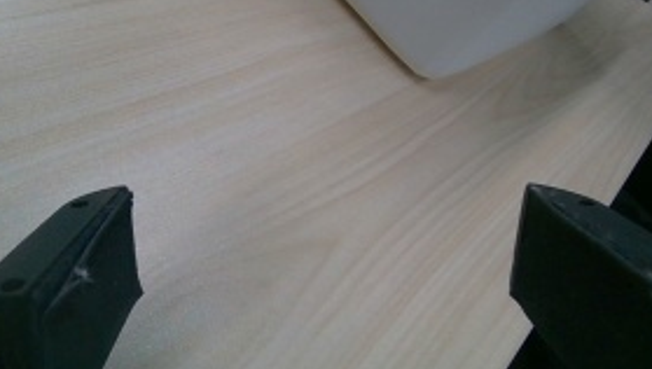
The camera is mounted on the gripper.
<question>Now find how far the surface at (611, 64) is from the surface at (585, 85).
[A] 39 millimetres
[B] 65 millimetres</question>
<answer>B</answer>
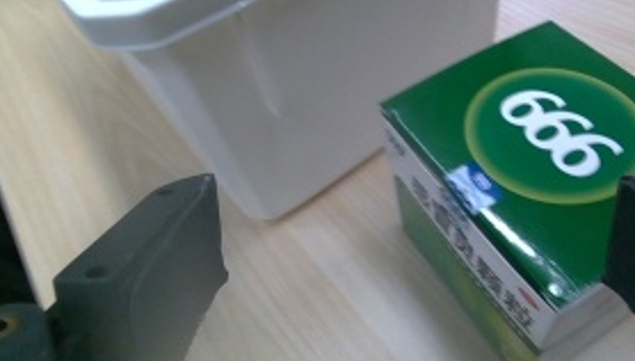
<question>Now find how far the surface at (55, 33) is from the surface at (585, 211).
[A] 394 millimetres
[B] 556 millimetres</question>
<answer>A</answer>
